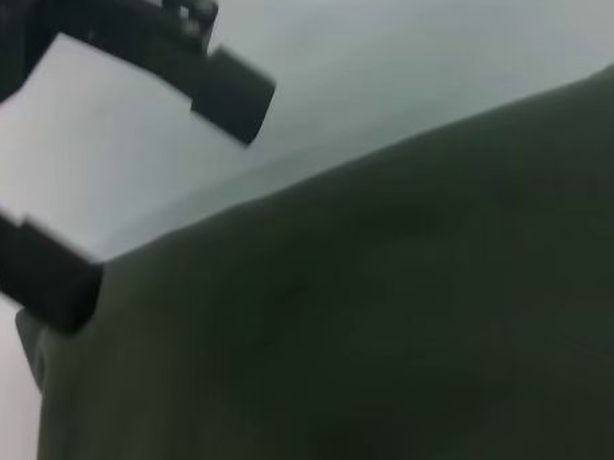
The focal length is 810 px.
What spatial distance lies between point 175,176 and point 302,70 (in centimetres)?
6.2

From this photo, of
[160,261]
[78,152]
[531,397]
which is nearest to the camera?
[531,397]

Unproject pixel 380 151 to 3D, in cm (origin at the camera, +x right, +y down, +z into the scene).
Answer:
(2.5, -2.6, 27.2)

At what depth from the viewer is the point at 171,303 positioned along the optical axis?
0.271 m

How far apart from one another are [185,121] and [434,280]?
4.83 inches

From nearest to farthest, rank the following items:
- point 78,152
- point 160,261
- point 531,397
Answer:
point 531,397, point 160,261, point 78,152

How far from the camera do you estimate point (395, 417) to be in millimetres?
240

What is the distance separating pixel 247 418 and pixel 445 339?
66 mm

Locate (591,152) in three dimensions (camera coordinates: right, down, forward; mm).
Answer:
(87, -24, 246)

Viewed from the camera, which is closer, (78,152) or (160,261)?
(160,261)

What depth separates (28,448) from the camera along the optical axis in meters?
0.297

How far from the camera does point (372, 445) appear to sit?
24.0 centimetres

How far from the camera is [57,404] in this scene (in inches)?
10.89

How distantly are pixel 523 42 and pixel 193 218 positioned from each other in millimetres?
133

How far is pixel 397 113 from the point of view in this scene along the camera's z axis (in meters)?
0.285

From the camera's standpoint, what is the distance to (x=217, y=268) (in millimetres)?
269

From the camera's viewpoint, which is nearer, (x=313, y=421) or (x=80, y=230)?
(x=313, y=421)

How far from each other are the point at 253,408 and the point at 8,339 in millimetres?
110

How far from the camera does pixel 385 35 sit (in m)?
0.298

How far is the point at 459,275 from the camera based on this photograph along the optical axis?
246 millimetres

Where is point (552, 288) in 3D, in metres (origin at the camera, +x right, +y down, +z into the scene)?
(0.073, 0.017, 0.238)

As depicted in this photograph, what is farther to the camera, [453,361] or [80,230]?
[80,230]

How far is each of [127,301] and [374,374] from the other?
0.291 ft
